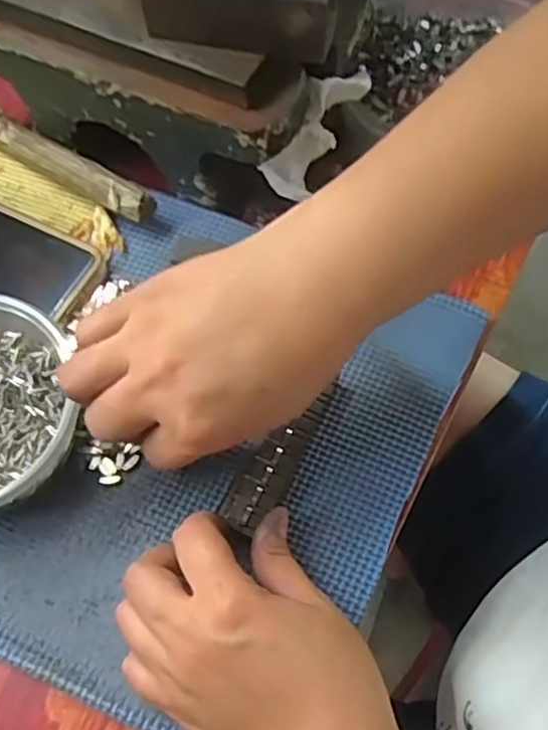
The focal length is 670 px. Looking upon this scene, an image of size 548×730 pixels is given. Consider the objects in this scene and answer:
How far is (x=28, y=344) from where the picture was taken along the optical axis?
349 mm

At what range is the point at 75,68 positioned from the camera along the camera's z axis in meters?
0.402

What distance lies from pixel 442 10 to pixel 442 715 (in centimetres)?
43.3

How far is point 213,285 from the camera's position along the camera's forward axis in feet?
0.905

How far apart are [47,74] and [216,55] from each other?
100 millimetres

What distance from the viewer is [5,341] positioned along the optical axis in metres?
0.352

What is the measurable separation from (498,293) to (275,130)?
0.150 metres

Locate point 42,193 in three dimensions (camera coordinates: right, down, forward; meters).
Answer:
(-0.140, -0.096, 0.447)

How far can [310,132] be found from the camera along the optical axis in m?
0.410

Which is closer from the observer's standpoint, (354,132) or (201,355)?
(201,355)

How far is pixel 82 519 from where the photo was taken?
329 mm

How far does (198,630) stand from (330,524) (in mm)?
99

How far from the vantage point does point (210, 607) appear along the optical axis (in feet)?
0.798

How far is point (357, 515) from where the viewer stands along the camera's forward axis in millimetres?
322

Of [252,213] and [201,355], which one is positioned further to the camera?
[252,213]

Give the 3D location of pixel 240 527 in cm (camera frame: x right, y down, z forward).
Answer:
(-1.6, 8.0, 31.1)

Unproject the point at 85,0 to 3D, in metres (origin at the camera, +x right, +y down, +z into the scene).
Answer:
(-0.097, -0.181, 0.409)

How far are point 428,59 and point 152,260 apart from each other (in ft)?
0.654

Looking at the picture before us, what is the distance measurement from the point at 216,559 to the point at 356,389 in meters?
0.137

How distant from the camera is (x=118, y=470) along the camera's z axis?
0.339 metres
